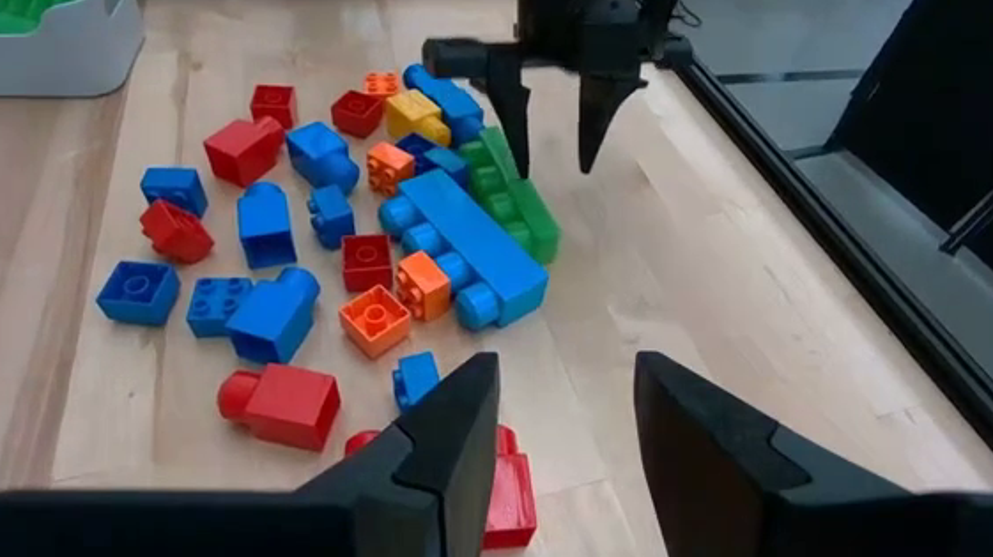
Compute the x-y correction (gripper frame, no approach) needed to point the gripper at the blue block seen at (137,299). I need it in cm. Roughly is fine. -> 23 centimeters to the left, 8 centimeters down
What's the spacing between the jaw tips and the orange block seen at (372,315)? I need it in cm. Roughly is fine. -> 27 centimeters
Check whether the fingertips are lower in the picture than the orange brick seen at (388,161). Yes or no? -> Yes
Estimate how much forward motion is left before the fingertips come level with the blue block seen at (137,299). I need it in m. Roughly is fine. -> 0.21 meters
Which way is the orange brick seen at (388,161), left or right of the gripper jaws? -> Left
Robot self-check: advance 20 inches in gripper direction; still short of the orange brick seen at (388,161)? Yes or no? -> No
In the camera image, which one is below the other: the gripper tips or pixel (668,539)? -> Pixel (668,539)
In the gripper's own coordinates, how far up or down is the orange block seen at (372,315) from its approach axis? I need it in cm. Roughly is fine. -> 9 centimeters down
